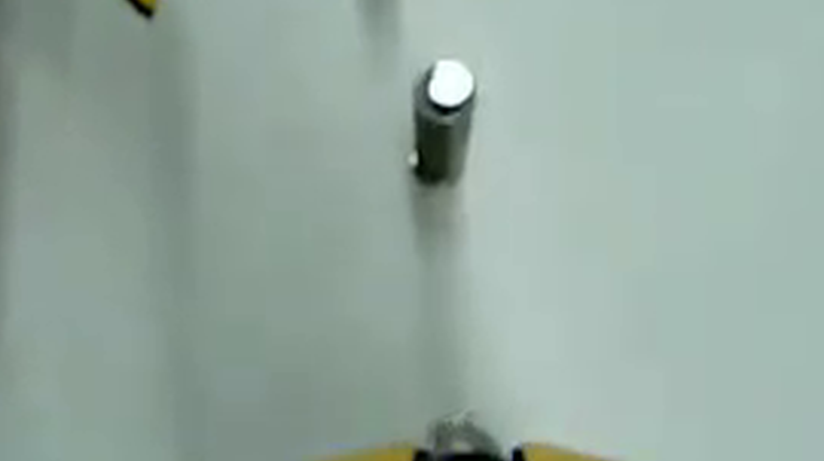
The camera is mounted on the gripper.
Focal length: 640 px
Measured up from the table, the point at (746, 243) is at zero centimetres.
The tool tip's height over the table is five centimetres.
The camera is nineteen centimetres above the table.
